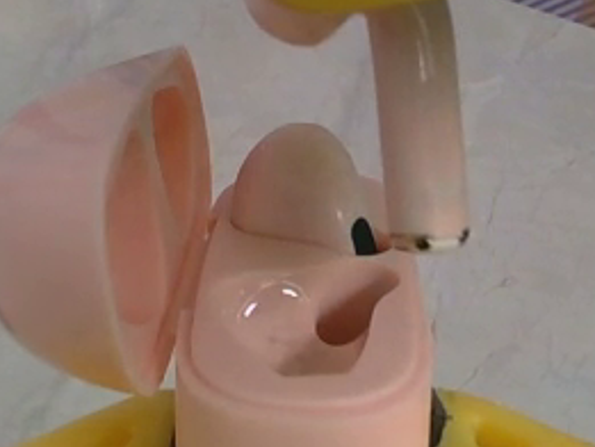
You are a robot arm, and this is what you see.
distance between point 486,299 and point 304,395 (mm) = 368
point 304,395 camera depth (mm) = 69
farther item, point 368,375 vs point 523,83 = point 523,83
